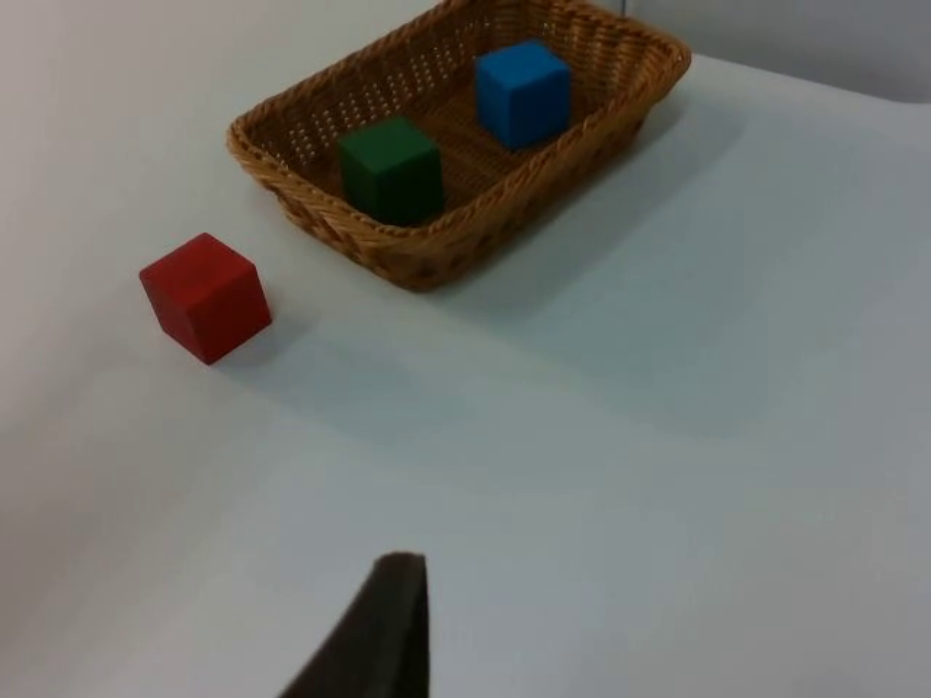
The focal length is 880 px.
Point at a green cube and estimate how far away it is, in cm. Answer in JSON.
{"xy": [390, 170], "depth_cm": 55.0}
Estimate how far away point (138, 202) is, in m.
0.644
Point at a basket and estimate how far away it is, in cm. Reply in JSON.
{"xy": [424, 261], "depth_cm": 52.9}
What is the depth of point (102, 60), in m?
0.783
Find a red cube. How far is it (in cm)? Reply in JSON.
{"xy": [205, 298], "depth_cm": 50.6}
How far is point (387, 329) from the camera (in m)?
0.547
